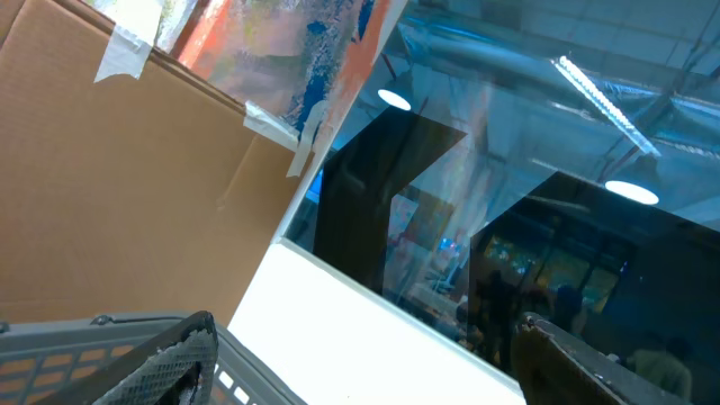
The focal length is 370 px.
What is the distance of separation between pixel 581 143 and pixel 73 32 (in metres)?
0.84

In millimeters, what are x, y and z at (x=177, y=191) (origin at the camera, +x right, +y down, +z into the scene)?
(-310, -19, 609)

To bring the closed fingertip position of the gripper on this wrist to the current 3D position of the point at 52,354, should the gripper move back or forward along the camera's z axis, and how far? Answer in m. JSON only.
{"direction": "forward", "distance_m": 0.300}

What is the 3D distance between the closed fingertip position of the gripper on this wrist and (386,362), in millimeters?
777

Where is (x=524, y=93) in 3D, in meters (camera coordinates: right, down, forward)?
(0.355, -0.239, 0.795)

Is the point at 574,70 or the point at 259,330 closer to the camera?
the point at 574,70

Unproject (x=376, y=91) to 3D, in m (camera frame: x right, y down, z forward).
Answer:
(0.035, -0.284, 0.930)

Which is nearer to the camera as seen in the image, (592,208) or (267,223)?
(592,208)

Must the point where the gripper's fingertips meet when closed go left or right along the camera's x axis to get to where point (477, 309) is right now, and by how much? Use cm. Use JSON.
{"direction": "right", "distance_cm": 24.4}

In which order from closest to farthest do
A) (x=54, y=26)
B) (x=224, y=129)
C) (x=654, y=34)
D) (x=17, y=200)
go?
(x=54, y=26) → (x=17, y=200) → (x=224, y=129) → (x=654, y=34)

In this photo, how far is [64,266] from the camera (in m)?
0.50

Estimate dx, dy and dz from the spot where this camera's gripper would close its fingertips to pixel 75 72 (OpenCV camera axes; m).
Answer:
(-0.333, -0.186, 0.326)

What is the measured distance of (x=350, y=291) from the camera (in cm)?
86.4

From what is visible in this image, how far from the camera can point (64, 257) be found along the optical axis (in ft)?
1.63

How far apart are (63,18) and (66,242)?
0.931 feet

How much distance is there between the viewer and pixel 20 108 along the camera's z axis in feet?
1.29

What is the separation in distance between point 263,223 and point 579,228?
0.68 metres

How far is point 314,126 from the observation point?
85.3 cm

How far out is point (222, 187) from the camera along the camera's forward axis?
68.9 cm

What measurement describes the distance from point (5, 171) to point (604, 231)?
93.1 cm

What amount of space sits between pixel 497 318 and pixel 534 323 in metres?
0.74

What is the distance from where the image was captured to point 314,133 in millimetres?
864

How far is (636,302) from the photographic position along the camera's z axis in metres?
0.68

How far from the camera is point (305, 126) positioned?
0.82 metres

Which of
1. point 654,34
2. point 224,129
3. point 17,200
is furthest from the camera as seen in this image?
point 654,34

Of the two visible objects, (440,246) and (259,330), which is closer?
(440,246)

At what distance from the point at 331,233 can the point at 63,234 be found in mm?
537
